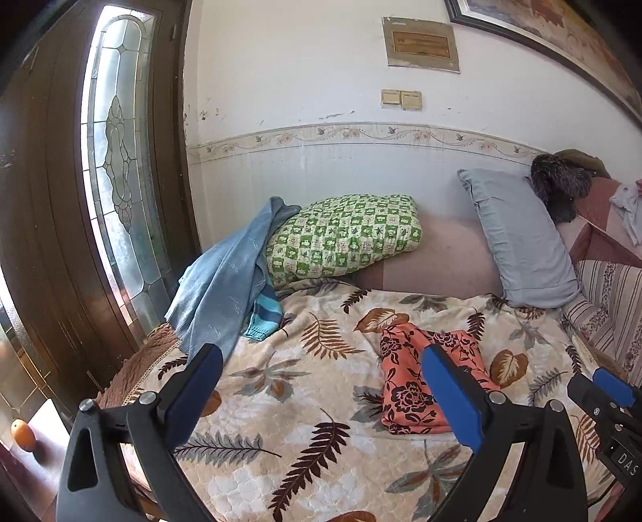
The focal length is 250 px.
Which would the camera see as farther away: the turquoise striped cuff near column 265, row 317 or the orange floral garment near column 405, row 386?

the turquoise striped cuff

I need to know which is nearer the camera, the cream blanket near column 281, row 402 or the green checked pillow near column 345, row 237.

the cream blanket

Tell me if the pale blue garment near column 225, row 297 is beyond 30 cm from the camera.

yes

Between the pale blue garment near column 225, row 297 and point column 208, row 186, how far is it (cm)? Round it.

approx. 82 cm

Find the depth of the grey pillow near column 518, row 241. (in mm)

approx. 612 mm

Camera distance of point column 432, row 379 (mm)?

approx. 101 mm

